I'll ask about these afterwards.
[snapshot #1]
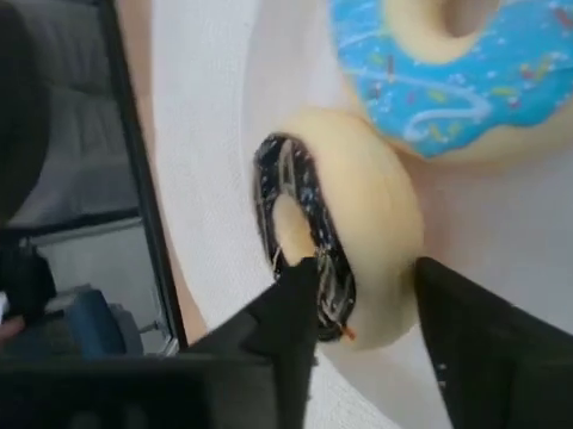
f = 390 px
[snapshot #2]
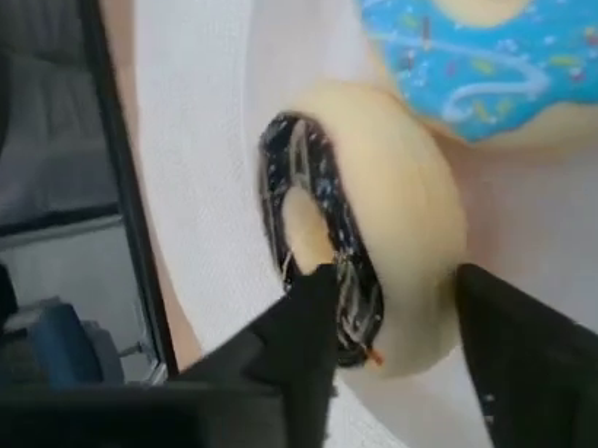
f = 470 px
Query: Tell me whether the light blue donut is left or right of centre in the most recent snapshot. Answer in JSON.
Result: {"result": "right"}
